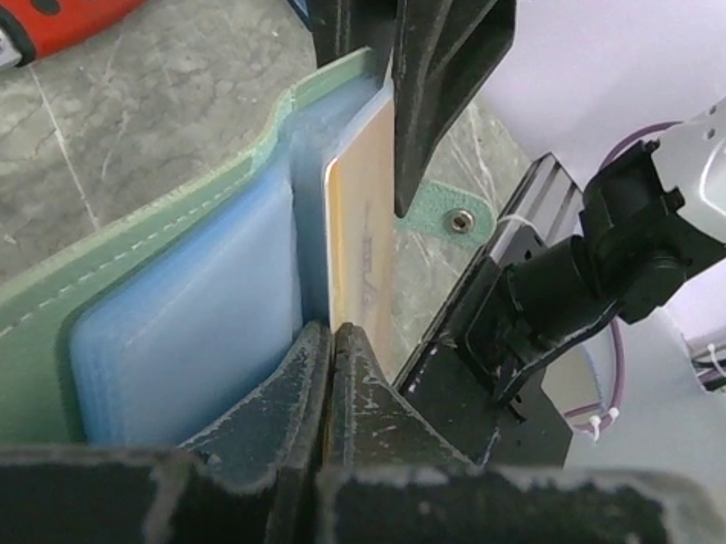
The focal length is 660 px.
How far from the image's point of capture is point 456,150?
1.847 ft

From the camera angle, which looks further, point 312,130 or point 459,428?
point 459,428

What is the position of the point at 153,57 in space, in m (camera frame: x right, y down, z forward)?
(-0.112, -0.115, 0.350)

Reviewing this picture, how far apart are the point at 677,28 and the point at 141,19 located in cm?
50.5

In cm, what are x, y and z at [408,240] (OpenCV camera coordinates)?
(3.1, -2.1, 44.3)

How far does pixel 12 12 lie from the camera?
0.28m

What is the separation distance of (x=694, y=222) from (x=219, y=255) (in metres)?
0.36

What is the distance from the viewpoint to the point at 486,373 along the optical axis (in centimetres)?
41.5

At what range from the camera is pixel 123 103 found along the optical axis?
320 millimetres

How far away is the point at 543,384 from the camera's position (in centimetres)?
46.9

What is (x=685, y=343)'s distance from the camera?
0.75 m

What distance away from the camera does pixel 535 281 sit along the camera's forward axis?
1.512 ft

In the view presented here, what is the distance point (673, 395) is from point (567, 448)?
25.5cm

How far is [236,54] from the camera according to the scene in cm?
40.3

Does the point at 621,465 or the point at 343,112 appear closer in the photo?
the point at 343,112

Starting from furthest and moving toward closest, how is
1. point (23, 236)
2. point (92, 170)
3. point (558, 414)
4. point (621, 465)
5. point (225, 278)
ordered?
point (621, 465), point (558, 414), point (92, 170), point (23, 236), point (225, 278)

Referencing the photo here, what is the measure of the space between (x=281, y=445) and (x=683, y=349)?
75.4 centimetres

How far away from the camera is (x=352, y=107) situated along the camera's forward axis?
0.15 metres

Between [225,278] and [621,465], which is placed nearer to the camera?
[225,278]

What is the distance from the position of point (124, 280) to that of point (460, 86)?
14.2 centimetres

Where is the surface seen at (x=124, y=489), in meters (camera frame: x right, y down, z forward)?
(-0.012, 0.011, 0.033)

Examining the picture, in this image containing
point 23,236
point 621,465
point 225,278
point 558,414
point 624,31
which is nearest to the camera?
point 225,278

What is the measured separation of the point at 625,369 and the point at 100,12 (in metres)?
0.51
